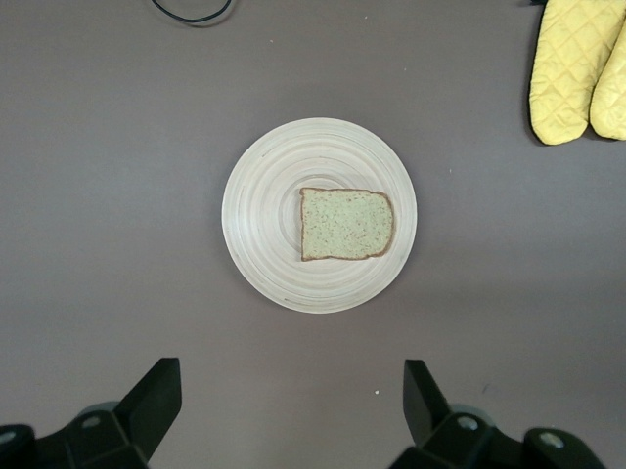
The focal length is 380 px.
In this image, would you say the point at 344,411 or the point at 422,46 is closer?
the point at 422,46

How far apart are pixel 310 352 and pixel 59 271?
440 millimetres

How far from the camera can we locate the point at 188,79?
0.607 meters

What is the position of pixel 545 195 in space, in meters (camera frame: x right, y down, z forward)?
(0.383, -0.072, 0.628)

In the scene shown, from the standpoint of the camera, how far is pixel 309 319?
640 mm

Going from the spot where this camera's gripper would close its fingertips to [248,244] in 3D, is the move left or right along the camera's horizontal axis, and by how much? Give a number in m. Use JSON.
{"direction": "left", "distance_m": 0.097}

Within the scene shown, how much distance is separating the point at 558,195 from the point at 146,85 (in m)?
0.702

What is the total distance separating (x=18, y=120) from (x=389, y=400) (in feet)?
2.518

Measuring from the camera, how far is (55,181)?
0.613m

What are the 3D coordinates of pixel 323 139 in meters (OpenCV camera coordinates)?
(0.011, -0.156, 0.594)

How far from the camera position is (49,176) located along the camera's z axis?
61.3 centimetres

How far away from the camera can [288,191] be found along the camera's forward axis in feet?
2.010

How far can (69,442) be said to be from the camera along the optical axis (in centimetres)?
9.8

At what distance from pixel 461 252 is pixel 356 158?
23.7 centimetres

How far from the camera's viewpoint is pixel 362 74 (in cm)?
61.3

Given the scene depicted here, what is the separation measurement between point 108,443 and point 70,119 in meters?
0.664

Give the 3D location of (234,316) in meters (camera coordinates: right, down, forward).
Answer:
(-0.137, 0.130, 0.636)

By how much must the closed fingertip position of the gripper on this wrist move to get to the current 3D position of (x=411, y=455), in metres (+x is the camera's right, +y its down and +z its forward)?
(0.032, -0.013, -0.080)

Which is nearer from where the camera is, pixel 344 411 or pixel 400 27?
pixel 400 27

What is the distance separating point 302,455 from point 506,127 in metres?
0.654

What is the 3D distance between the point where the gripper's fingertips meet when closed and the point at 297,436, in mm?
560

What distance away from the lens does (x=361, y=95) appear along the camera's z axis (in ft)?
2.020

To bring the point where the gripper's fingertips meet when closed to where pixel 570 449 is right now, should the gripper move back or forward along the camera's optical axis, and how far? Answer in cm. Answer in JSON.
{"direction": "back", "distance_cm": 7.3}

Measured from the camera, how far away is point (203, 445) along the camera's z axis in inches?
25.53
